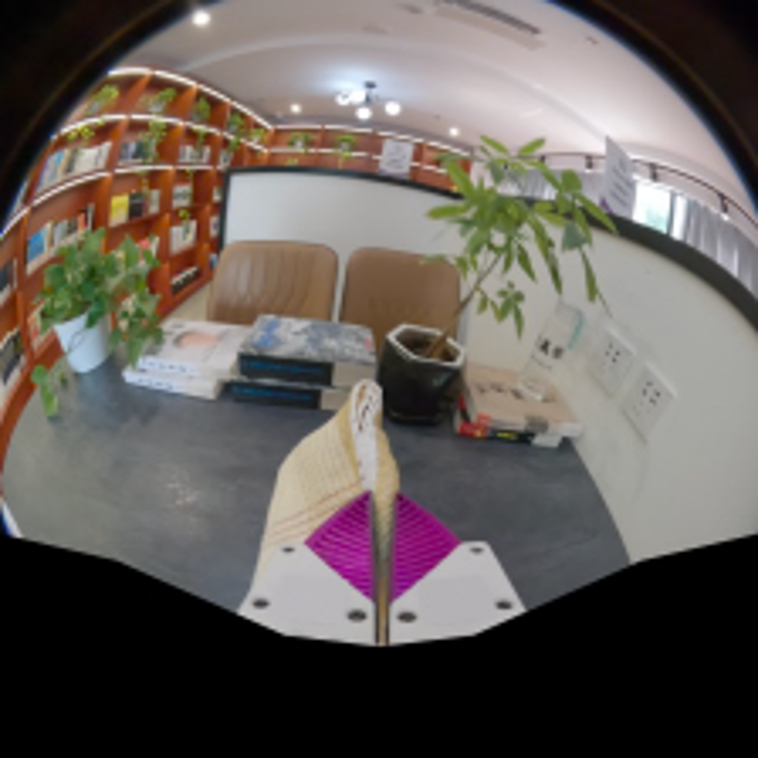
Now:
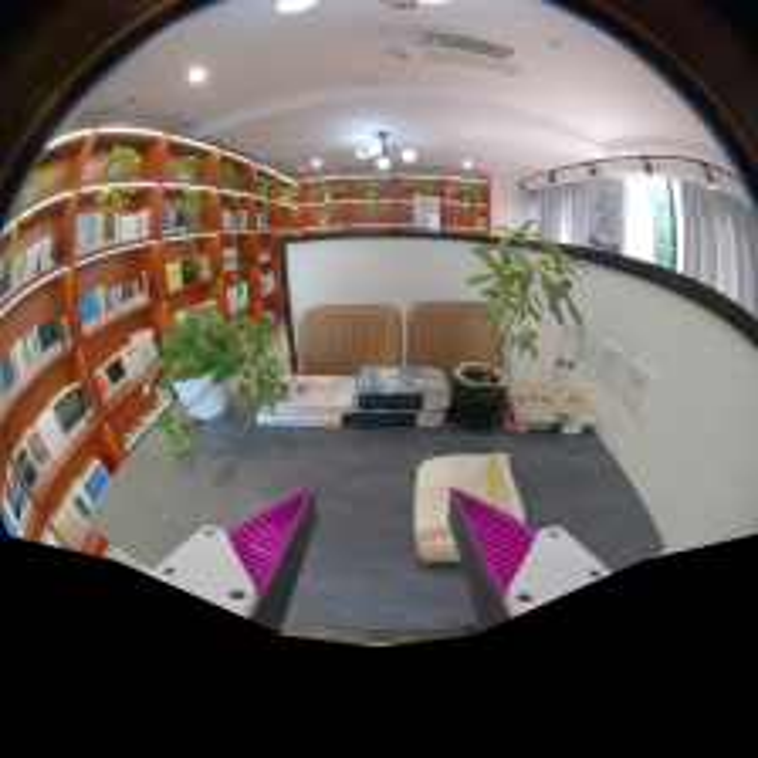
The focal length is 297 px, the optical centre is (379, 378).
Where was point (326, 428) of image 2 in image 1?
[197, 398]
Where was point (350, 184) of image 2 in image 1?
[325, 133]
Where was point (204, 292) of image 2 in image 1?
[148, 228]
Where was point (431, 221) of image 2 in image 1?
[400, 167]
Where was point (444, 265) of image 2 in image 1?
[405, 216]
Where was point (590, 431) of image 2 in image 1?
[568, 446]
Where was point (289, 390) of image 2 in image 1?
[164, 340]
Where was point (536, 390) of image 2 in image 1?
[502, 379]
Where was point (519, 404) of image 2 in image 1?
[478, 395]
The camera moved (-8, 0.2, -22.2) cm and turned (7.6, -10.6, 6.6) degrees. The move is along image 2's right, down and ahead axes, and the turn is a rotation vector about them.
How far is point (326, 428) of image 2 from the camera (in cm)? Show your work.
Match in image 1: (197, 398)
Lens distortion: too large to triangulate
Depth ~ 66.7 cm
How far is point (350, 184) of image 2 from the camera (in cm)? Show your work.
Match in image 1: (325, 133)
Lens distortion: too large to triangulate
Depth ~ 404.7 cm
